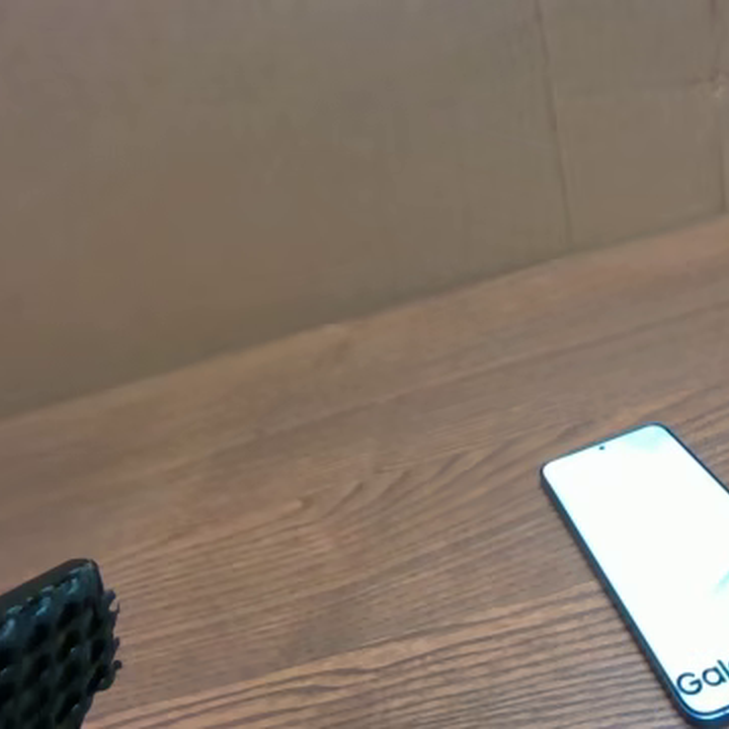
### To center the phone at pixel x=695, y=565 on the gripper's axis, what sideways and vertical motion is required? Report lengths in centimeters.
right 11.5 cm and down 13.0 cm

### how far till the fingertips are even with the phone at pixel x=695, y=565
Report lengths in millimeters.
145 mm

